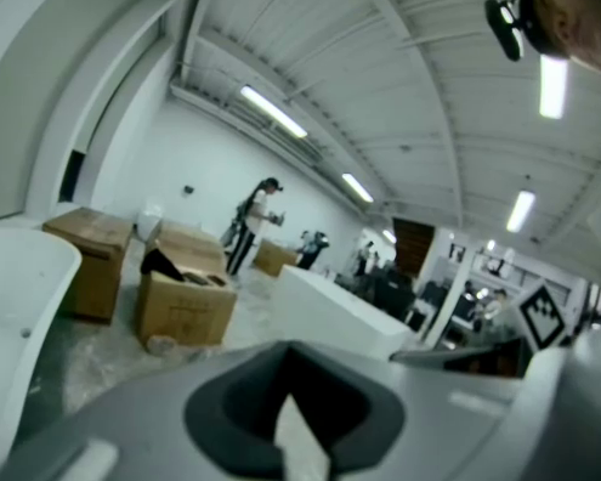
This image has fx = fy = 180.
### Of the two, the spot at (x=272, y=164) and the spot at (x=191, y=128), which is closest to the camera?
spot at (x=191, y=128)

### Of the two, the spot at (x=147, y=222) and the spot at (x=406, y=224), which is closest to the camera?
spot at (x=147, y=222)

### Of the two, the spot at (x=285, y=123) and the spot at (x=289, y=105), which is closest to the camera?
spot at (x=289, y=105)

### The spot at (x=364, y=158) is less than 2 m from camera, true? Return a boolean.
false

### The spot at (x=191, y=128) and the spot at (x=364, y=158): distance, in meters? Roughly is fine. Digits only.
3.4

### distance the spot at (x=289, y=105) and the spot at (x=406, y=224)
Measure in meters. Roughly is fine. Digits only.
4.5

